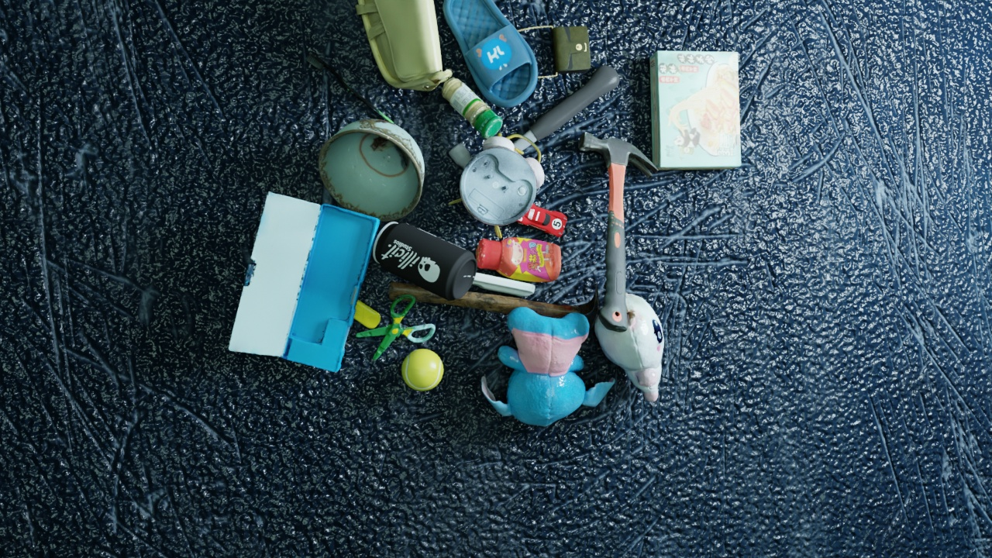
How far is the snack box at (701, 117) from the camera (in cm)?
119.5
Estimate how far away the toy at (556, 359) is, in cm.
111.8
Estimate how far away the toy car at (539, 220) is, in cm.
116.1
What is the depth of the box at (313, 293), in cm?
106.7
